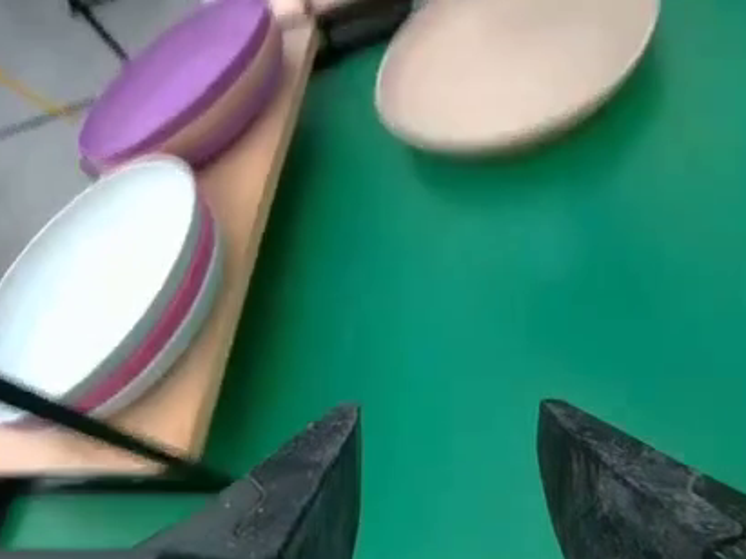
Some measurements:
**How far should the fingers shift up or down, in the wrist frame, to be in line with the beige plate at pixel 505,69?**
Up by 8.9 centimetres

**am i left of the beige plate at pixel 505,69
Answer yes or no.**
Yes

**In 3D, how far are the fingertips from the white plate at pixel 86,291?**
34.1 centimetres

